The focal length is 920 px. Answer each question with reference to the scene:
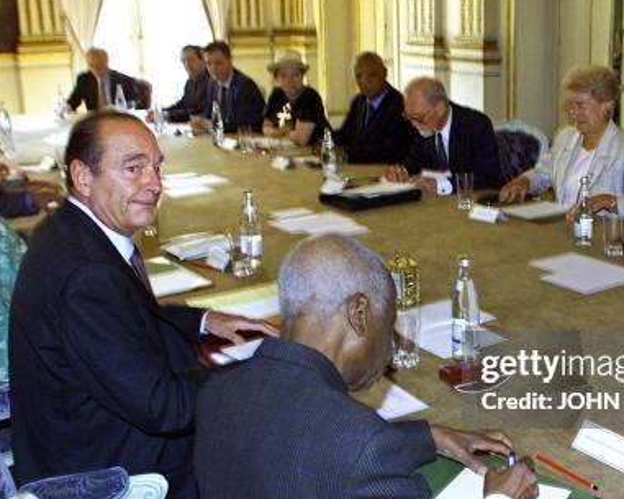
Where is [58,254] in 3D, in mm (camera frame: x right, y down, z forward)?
(-561, 11, 2090)

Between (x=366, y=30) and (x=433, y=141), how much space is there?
565 centimetres

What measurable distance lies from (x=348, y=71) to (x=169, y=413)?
8.77 m

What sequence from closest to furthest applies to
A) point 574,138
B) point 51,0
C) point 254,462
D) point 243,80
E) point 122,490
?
point 254,462 < point 122,490 < point 574,138 < point 243,80 < point 51,0

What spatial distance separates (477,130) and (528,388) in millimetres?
2707

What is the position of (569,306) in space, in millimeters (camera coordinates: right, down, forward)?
(752, 168, 2662)

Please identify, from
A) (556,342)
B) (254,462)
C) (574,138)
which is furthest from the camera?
(574,138)

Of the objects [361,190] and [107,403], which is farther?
[361,190]

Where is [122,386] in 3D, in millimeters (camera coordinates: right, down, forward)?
(-412, 300, 2044)

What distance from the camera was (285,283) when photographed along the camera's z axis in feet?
4.91

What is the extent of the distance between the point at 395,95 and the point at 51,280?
149 inches

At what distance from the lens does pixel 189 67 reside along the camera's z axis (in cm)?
789

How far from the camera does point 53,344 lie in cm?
209

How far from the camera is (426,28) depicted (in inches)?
342

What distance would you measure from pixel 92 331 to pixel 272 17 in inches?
358

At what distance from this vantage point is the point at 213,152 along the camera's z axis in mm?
5902

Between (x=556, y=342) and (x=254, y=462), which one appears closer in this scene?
(x=254, y=462)

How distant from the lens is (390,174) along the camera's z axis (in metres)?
4.42

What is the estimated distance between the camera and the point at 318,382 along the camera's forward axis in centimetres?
136

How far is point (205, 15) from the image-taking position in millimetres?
10363

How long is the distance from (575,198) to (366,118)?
1932 millimetres

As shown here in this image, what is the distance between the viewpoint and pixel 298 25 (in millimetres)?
10617

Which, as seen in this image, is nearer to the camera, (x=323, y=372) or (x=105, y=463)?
(x=323, y=372)
